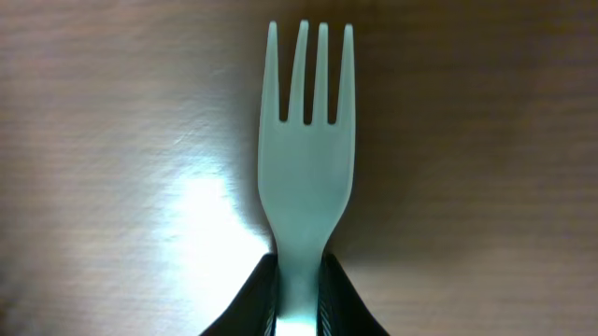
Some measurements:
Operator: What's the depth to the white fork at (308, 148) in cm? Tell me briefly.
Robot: Depth: 8.0 centimetres.
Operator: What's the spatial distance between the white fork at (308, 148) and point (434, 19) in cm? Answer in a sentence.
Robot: It comes to 4.6 centimetres.
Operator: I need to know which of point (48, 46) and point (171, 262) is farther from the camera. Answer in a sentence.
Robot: I'd go with point (171, 262).
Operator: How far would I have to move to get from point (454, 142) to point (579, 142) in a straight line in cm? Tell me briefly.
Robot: Around 3.4 centimetres.
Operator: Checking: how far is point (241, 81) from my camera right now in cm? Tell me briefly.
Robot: 8.5 centimetres.
